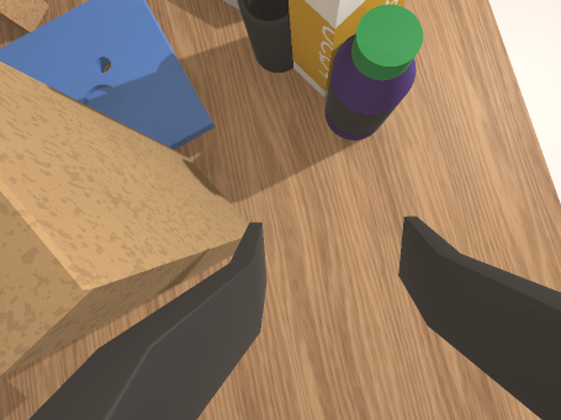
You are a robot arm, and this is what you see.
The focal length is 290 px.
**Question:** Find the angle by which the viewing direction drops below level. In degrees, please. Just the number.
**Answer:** 85

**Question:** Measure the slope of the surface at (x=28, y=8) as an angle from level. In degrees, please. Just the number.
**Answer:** 90

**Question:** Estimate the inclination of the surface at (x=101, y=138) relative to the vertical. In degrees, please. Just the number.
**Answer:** 0

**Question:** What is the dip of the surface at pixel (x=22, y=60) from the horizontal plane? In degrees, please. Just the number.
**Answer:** 0

